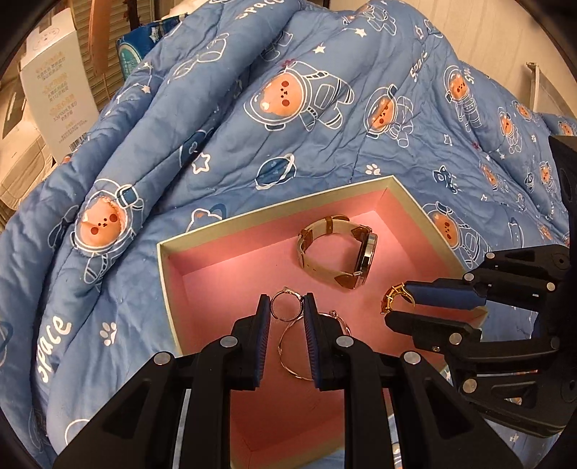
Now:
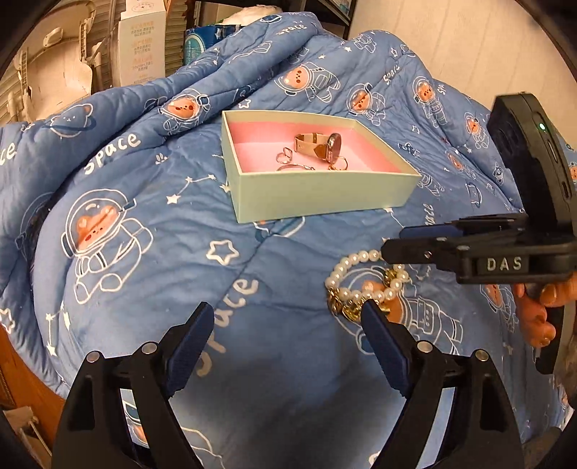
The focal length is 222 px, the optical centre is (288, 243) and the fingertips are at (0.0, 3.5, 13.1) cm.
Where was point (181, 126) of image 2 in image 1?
[111, 258]
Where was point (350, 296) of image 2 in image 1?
out of view
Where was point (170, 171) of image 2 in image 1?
[129, 368]
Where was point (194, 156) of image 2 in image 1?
[145, 322]
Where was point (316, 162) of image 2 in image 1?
[339, 290]
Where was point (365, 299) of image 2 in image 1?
out of view
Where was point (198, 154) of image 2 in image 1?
[149, 316]
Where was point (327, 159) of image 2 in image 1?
[355, 286]
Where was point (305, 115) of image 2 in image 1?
[308, 199]
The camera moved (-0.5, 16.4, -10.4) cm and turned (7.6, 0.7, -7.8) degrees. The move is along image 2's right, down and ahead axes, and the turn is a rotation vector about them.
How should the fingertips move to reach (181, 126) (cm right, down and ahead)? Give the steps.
Same point in image 1: (111, 258)
Lens distortion: too large to triangulate
Depth ≈ 23.8 cm
Right of the camera ≈ -14.0 cm
Down from the camera ≈ -15.3 cm
Offset = (right, down, depth) - fingertips = (-14.0, -15.3, 23.8) - (0.0, 3.5, 13.1) = (-14.0, -18.8, 10.7) cm
Between the fingers? no
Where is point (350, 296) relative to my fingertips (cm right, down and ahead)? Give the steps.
Same point in image 1: out of view, so can't triangulate
Depth ≈ 14.8 cm
Right of the camera ≈ 4.4 cm
Down from the camera ≈ 3.8 cm
Offset = (right, down, depth) - fingertips = (4.4, 3.8, 14.8) - (0.0, 3.5, 13.1) = (4.4, 0.3, 1.7) cm
Between the fingers? no
